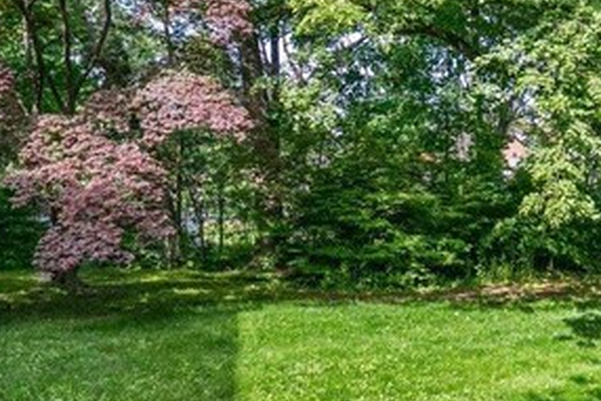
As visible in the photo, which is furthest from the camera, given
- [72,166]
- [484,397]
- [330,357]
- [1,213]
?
[1,213]

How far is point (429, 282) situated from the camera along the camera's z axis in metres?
11.7

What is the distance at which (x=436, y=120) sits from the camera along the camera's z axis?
39.2 ft

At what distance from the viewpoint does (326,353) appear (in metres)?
7.11

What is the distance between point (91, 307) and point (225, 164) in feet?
9.65

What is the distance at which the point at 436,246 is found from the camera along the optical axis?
11.9 meters

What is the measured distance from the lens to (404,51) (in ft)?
33.5

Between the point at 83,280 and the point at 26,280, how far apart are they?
4.45ft

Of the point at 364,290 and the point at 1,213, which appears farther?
the point at 1,213

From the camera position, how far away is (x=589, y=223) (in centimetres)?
1259

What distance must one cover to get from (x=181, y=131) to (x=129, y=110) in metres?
0.82

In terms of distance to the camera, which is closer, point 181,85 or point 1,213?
point 181,85

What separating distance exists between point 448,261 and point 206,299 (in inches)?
163

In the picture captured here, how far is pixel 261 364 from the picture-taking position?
6813mm

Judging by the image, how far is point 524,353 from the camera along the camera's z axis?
6.58 metres

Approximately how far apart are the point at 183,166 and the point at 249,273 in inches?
135

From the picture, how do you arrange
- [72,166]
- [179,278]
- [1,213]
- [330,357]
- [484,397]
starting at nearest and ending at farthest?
[484,397], [330,357], [72,166], [179,278], [1,213]

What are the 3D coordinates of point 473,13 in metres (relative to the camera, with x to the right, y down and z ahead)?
(2.83, -3.06, 10.38)

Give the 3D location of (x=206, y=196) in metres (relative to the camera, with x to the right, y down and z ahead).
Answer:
(-1.67, -0.09, 13.25)

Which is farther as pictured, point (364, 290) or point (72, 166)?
point (364, 290)

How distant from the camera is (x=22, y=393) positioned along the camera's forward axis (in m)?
6.18

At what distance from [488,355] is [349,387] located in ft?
5.34

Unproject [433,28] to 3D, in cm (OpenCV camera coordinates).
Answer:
(218, -280, 1045)
